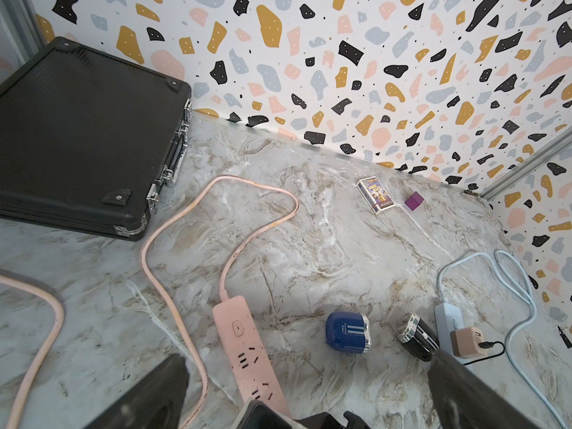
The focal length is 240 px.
In photo terms, if a rope tied to the peach charger seen at (465, 342) is pulled leftwards, does the peach charger seen at (465, 342) move away from the centre or toward the centre? Toward the centre
If one sentence says the peach charger seen at (465, 342) is not left of centre and another says the peach charger seen at (465, 342) is not right of centre, which sentence is wrong, the first or the second? The second
If this photo were cut into a left photo and a right photo, which one, left or right, would the black shaver seen at (415, 339) mostly be missing from? Left
Would turning the camera right swing it away from or toward the black case seen at (67, 142)? Away from
If the robot was trying to centre the black shaver seen at (415, 339), did its aim overshoot to the left? Yes
If the camera were level and pointing due north, would the black case seen at (67, 142) be toward the east or west? West
